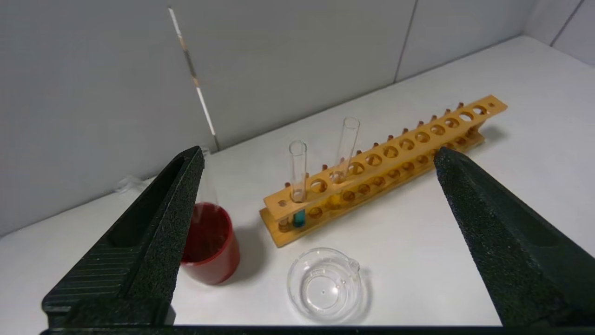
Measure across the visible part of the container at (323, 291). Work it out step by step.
Physical span ~ 10.2 cm
Opposite edges: (287, 282), (364, 287)
Span in the image = sqrt((364 - 287)**2 + (287 - 282)**2) = 77 px
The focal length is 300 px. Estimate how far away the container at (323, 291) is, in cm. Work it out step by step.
Depth = focal length * physical span / span in the image = 300 * 10.2 / 77 = 39.7 cm
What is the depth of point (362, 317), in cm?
37.4
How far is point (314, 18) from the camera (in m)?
0.47
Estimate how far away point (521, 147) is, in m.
0.53
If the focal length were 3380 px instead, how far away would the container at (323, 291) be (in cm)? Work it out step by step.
Depth = focal length * physical span / span in the image = 3380 * 10.2 / 77 = 447.7 cm
